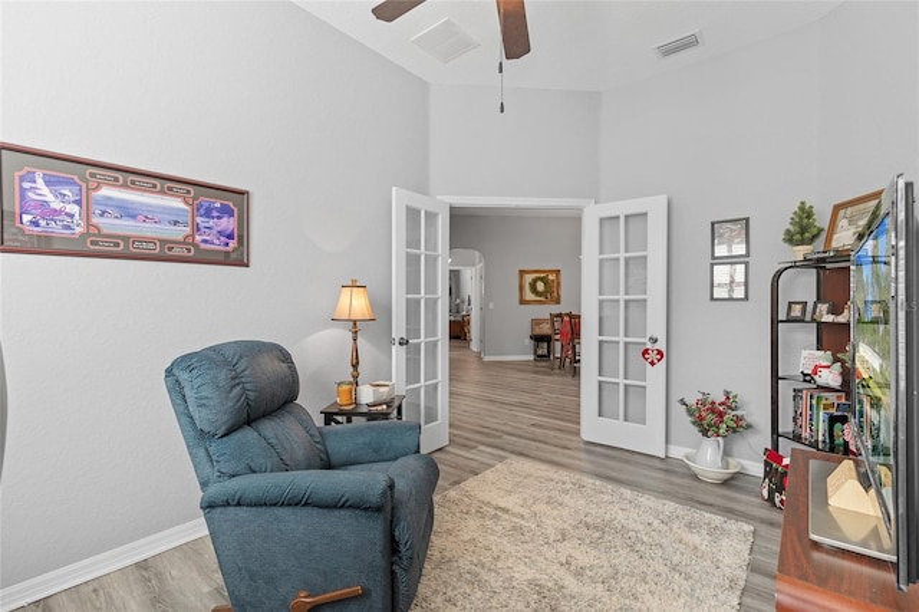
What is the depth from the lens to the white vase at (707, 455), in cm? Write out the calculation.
Edge pixels: (710, 437), (710, 468)
True size parallel to the image plane: about 20.4 cm
Apparent size = 468 - 437 = 31 px
Focal length: about 460 px
Distance from the camera = focal length * true size / apparent size = 460 * 20.4 / 31 = 302.7 cm
